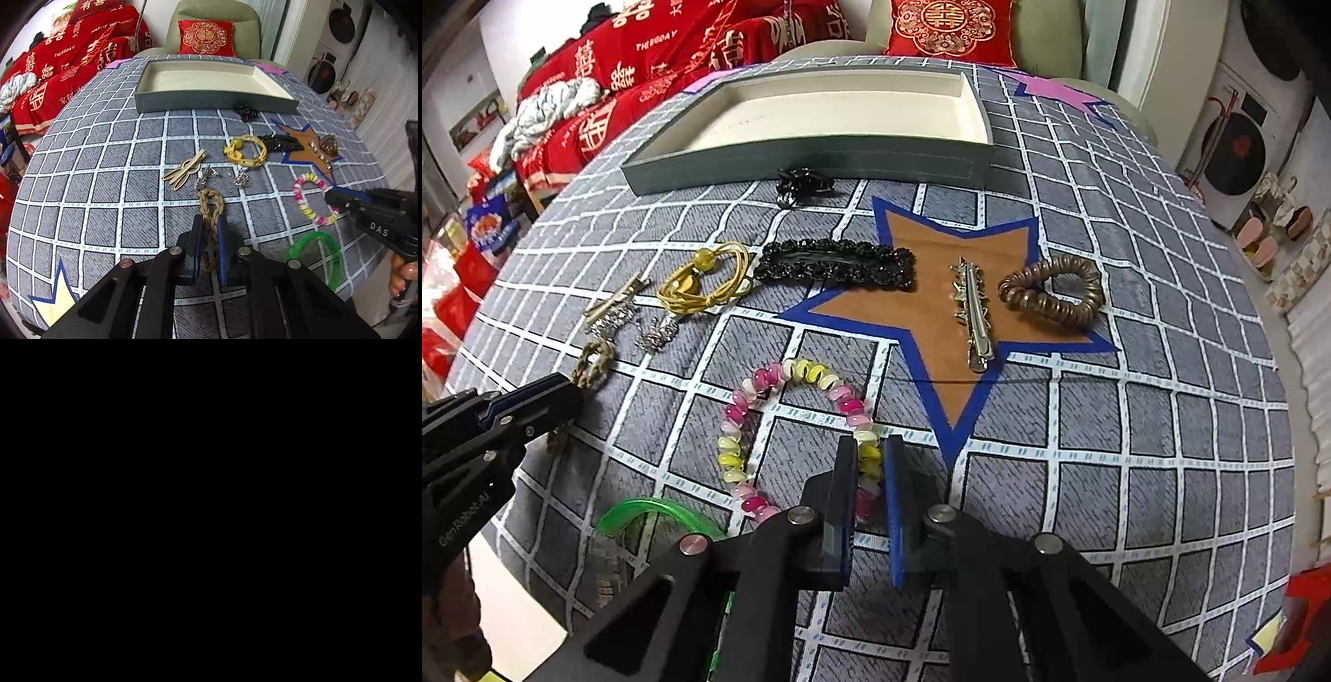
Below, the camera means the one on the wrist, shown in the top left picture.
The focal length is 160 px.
the desk seen at (99, 183) distance from viewpoint - 14 cm.
the small silver charms seen at (207, 177) camera range - 16 cm.
the beige clip seen at (184, 171) observed depth - 16 cm.
depth to the empty tray seen at (209, 100) - 22 cm.
camera depth of the spot at (248, 254) - 7 cm.
shallower of the spot at (302, 64) and the spot at (319, 174) - The spot at (319, 174).
